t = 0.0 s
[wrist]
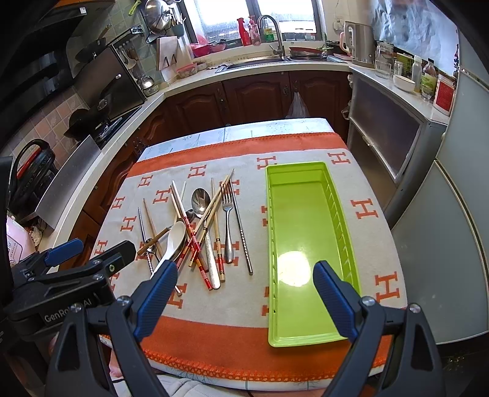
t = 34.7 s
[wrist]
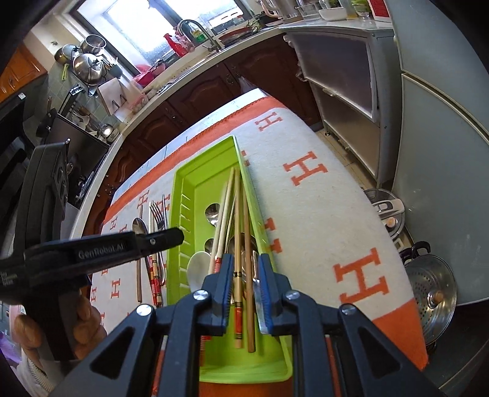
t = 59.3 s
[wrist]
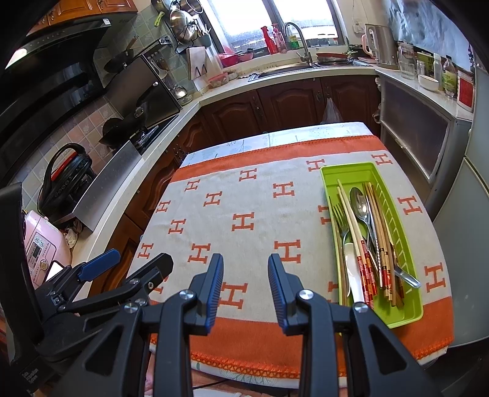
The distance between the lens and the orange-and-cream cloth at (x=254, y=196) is 41.5 cm.
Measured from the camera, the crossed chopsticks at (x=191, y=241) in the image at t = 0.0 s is 31.6 cm away.
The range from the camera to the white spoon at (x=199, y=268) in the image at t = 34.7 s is 20.8 cm.
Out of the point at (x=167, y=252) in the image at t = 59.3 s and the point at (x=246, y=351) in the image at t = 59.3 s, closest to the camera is the point at (x=246, y=351) in the image at t = 59.3 s.
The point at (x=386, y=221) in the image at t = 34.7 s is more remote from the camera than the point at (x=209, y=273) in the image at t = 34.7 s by 36.4 cm.
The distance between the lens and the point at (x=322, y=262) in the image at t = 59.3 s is 26.9 cm.
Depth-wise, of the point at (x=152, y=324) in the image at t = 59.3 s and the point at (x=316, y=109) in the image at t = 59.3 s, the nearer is the point at (x=152, y=324) in the image at t = 59.3 s.
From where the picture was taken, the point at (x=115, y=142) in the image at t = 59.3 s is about 72.1 cm away.
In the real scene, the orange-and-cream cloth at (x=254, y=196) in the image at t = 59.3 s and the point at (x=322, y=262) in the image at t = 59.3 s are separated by 21.2 cm, point to point.
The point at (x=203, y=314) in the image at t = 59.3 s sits 7.2 cm from the camera.
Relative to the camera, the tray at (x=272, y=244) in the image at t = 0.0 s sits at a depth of 25.3 cm.
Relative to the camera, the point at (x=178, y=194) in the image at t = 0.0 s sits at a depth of 41.4 cm.
